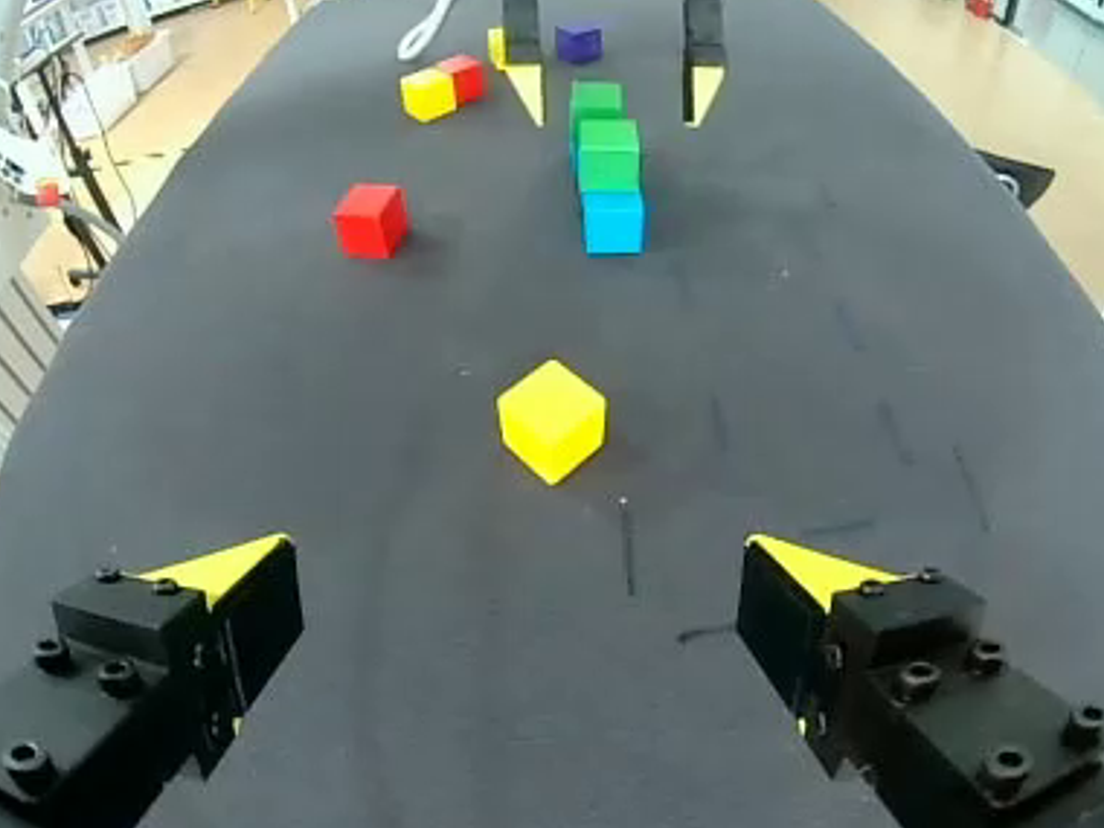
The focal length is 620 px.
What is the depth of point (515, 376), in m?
0.28
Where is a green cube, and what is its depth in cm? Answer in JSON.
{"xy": [611, 140], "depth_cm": 30.3}
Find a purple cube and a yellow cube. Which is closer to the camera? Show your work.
Purple cube: pixel (576, 45), depth ≈ 50.0 cm
Yellow cube: pixel (553, 416), depth ≈ 22.5 cm
Comparison: 22.5 < 50.0
Closer to the camera: yellow cube
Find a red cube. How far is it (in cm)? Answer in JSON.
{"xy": [370, 219], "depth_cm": 32.0}
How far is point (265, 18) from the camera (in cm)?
308.2
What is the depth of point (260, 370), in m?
0.29
